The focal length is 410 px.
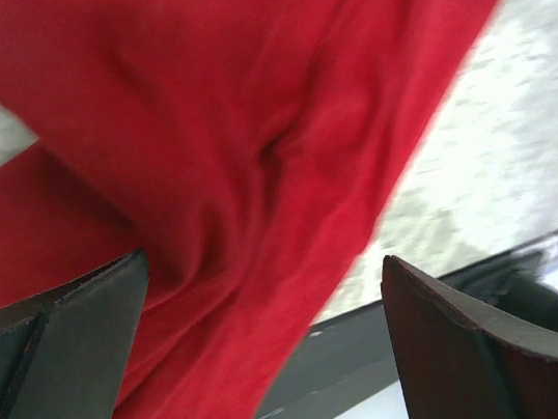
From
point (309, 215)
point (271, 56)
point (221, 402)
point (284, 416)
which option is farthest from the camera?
point (284, 416)

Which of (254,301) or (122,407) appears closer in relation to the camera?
(122,407)

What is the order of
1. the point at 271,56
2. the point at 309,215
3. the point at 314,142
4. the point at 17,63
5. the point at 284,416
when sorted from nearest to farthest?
the point at 17,63, the point at 271,56, the point at 314,142, the point at 309,215, the point at 284,416

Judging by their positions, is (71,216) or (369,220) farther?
(369,220)

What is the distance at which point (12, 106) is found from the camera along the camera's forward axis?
13.5 centimetres

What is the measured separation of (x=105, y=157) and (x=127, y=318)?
0.058 metres

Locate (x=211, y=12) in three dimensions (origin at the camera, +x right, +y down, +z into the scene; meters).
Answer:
(-0.027, -0.077, 0.159)

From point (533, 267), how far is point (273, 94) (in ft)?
1.628

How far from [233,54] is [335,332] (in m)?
0.226

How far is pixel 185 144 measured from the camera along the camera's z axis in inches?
6.65

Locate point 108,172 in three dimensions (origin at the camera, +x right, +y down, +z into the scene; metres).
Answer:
(-0.061, -0.013, 0.146)

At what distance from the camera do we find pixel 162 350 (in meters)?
0.200

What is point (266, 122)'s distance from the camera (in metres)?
0.194

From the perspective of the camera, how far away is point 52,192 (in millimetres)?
144

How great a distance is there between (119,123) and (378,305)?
0.860ft

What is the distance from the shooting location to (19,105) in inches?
5.32

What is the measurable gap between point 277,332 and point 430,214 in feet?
0.521

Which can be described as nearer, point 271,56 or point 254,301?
point 271,56

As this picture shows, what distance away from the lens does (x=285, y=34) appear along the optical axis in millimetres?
181

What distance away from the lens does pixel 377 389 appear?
1.313 ft

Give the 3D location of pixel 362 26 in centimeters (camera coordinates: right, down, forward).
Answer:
(4.2, -9.2, 20.3)

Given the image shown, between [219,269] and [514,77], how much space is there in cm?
27.9

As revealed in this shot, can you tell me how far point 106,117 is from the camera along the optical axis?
0.479ft
